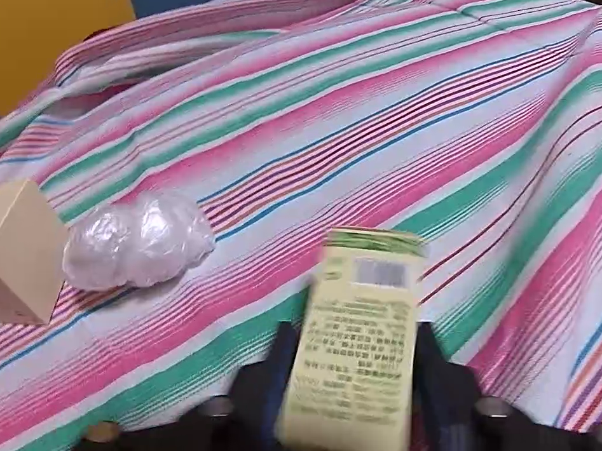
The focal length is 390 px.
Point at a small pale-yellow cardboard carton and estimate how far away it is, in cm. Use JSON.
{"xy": [346, 405], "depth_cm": 9.0}
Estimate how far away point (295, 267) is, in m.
0.154
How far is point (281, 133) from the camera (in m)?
0.218
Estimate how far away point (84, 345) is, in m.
0.132
